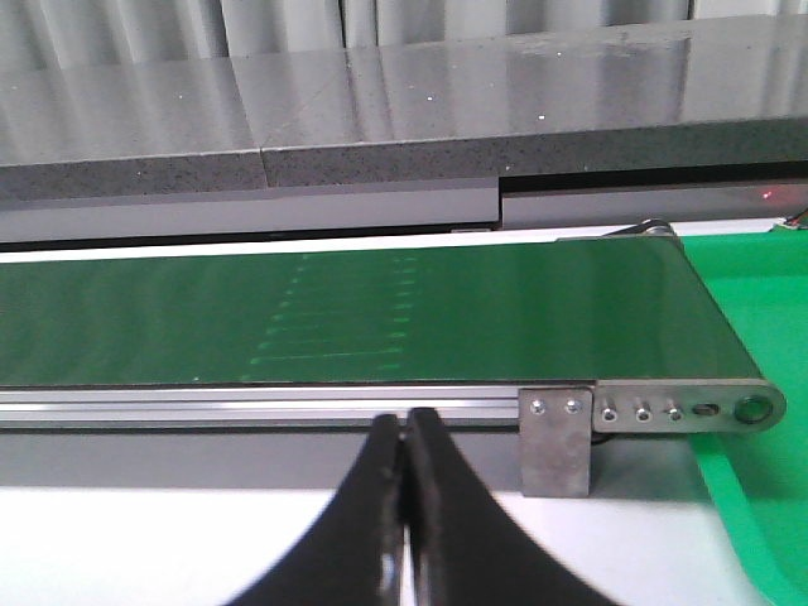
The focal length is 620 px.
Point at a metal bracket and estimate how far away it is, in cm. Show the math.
Location: (553, 413)
Opposite edges: (520, 442), (590, 442)
Apparent size = 590 - 520 = 70 px
True size: about 3.2 cm
Distance = focal length * true size / apparent size = 620 * 3.2 / 70 = 28.3 cm
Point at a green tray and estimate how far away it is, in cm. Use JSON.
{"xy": [753, 272], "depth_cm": 46.5}
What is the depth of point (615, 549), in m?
0.28
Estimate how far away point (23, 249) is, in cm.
66.6
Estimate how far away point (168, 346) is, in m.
0.34
